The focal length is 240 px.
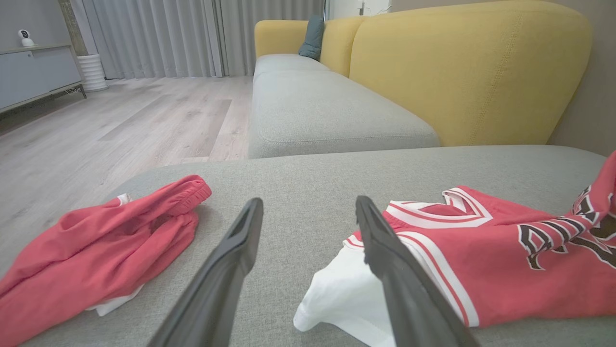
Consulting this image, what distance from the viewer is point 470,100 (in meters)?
0.64

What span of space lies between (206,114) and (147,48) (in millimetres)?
2173

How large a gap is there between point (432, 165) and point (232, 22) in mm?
3609

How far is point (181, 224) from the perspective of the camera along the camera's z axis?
25.2cm

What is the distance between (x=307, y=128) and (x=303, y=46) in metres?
2.03

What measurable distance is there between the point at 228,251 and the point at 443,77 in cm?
86.3

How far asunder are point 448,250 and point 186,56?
3.90 metres

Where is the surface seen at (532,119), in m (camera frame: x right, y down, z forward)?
(0.618, -0.179, 0.622)

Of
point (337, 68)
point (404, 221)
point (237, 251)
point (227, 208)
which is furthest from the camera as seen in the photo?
point (337, 68)

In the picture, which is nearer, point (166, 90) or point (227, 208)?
point (227, 208)

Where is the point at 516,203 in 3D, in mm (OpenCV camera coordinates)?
(268, 25, 294)

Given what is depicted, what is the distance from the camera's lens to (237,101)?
2.19m

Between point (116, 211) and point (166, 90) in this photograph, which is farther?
point (166, 90)

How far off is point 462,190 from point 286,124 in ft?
1.54

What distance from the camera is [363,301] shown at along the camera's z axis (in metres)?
0.18

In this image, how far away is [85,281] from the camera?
6.94 inches

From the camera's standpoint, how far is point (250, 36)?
10.468 ft

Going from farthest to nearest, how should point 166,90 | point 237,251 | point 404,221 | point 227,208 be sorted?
point 166,90 → point 227,208 → point 404,221 → point 237,251

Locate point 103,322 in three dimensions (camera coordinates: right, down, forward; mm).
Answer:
(-174, 117, 189)

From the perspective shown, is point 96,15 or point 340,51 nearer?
point 340,51

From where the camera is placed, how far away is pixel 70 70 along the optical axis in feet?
6.83

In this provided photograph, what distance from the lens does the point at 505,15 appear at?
1.799ft

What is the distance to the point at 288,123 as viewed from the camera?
661 millimetres
